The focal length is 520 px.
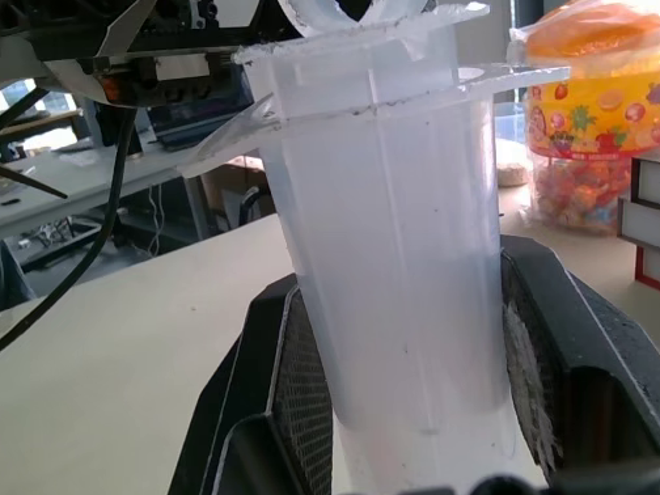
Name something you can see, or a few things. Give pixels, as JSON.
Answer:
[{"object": "clear barrel", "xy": [392, 246]}]

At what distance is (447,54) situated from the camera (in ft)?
0.226

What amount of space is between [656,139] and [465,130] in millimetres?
442

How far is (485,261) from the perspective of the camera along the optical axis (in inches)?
3.06

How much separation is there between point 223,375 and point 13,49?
0.209m

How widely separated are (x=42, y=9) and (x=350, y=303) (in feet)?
0.609

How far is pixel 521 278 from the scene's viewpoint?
0.076 m

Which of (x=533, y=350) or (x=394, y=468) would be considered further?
(x=394, y=468)

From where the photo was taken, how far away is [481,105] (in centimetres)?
7.1

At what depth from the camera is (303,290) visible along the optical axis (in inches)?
3.38

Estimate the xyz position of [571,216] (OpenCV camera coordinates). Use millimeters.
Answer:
(233, -30, 486)

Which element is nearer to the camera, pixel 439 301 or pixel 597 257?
pixel 439 301

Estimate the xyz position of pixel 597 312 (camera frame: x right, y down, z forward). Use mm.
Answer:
(35, 9, 66)

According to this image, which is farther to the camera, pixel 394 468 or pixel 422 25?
pixel 394 468

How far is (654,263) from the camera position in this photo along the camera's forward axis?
383mm

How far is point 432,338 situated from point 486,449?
26mm

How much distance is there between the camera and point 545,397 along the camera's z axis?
6.5cm

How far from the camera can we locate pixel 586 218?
473mm
